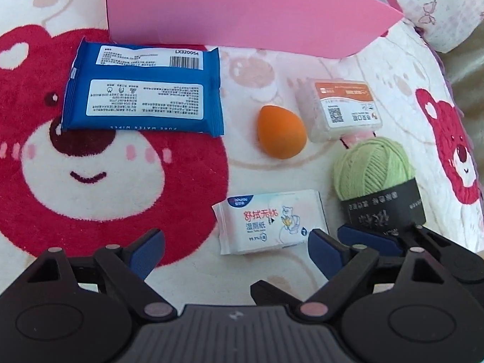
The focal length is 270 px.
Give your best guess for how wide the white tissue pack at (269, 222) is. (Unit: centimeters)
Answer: 4.2
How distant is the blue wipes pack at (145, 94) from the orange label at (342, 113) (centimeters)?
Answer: 18.0
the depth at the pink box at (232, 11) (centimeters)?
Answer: 19.4
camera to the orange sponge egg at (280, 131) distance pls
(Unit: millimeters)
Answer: 212
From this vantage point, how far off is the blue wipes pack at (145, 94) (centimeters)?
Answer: 18.6
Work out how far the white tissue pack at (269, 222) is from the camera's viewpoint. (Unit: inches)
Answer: 7.6
